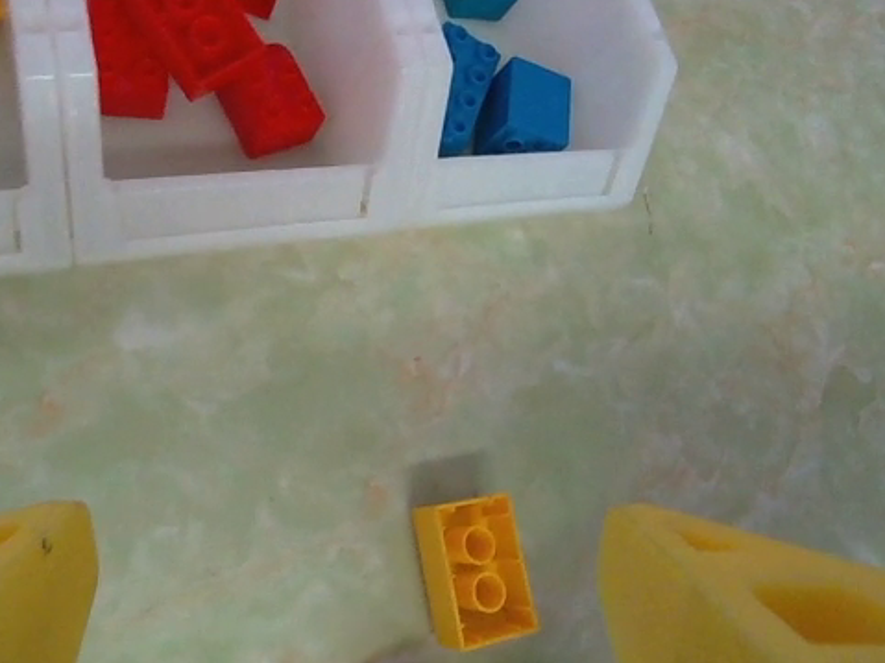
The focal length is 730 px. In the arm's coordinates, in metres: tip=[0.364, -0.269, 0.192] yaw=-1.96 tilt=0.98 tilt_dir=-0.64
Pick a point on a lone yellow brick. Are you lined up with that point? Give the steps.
Lone yellow brick: pixel (477, 569)
Spot straight below the gripper: (172, 551)
Offset right in the image ≈ 0.106 m
Offset up in the image ≈ -0.003 m
Image right, in the arm's axes = (cos(yaw), sin(yaw)) = (cos(-1.96), sin(-1.96)) = (-0.379, -0.925)
Image up, in the arm's axes = (-sin(yaw), cos(yaw)) = (0.925, -0.379)
Move = offset right * image right + offset up * image up = 0.106 * (-0.379, -0.925) + (-0.003) * (0.925, -0.379) = (-0.043, -0.097) m
Goal = tip + move = (0.364, -0.269) + (-0.043, -0.097) = (0.321, -0.366) m
Length of the move = sqrt((-0.043)^2 + (-0.097)^2) = 0.106 m
Lined up (within 0.02 m)? 0.106 >= 0.02, so no
